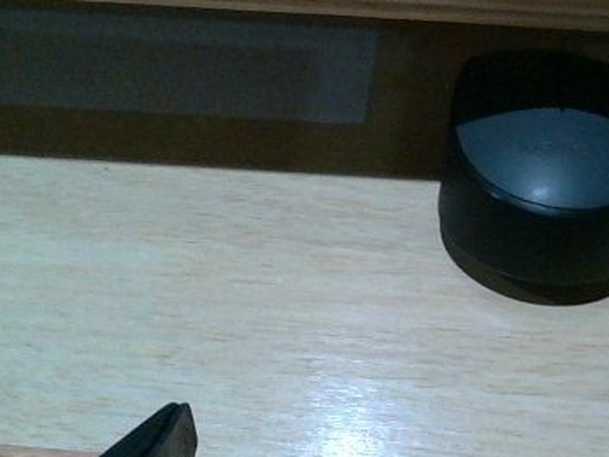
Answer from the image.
(1) If the camera rolled a half turn around its lens axis, which side of the image would the pull-out tray seen at (194, 297) be on, left or right?
Solution: right
(2) Drag the pull-out tray seen at (194, 297) horizontally toward the nearest side edge of the frame. Which of its sides is at the front, right or left?
Solution: left
